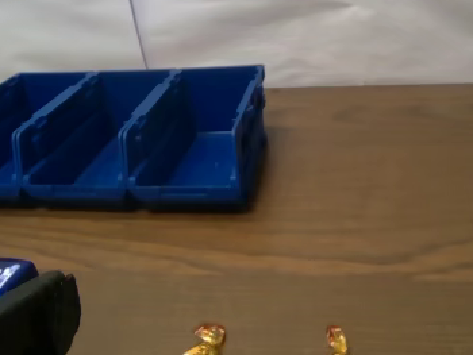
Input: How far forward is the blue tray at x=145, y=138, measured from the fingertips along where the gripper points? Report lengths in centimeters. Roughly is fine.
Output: 28 cm in the pointing direction.
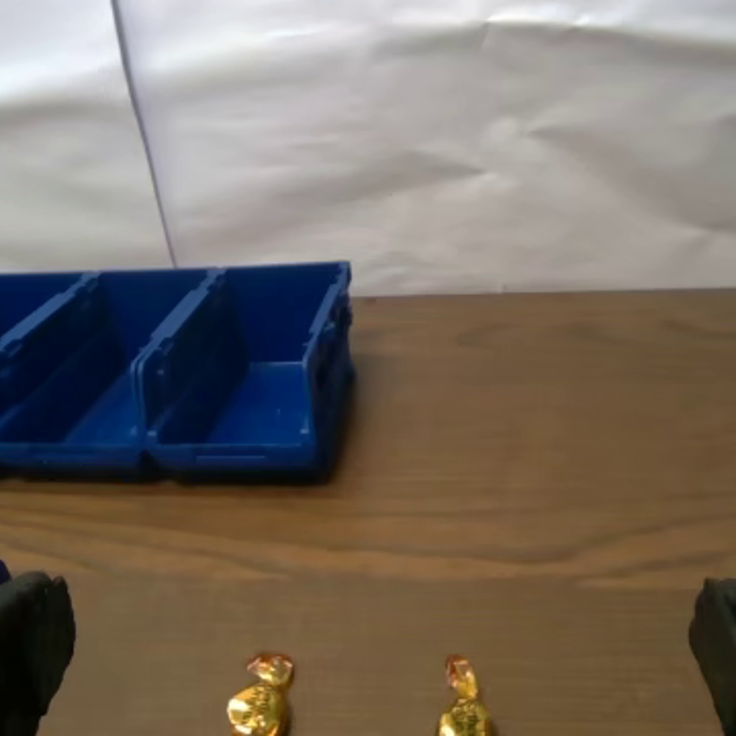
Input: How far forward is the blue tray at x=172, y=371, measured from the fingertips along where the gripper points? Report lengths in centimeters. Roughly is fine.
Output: 28 cm in the pointing direction.
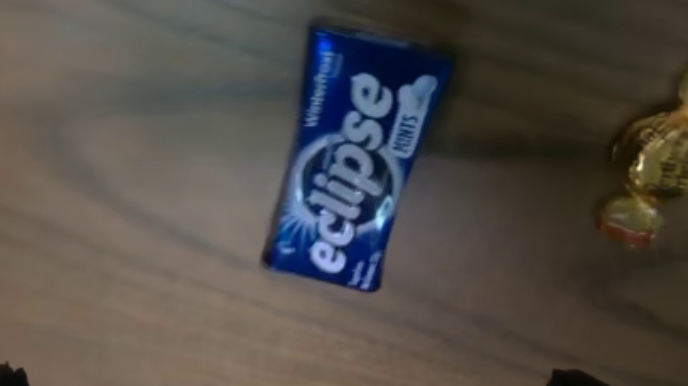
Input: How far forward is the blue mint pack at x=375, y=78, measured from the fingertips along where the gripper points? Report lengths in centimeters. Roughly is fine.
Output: 8 cm in the pointing direction.
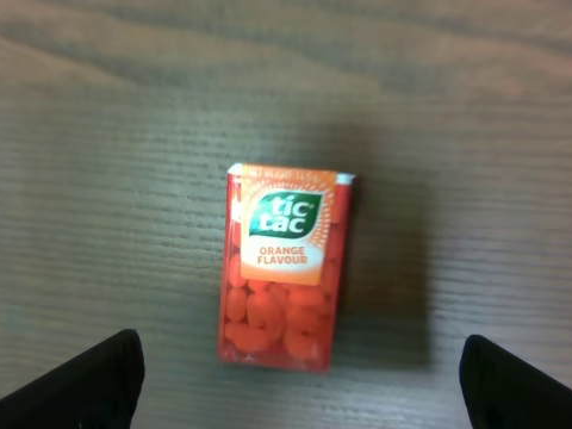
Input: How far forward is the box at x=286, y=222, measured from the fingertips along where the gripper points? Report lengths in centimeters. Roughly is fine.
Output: 3 cm in the pointing direction.
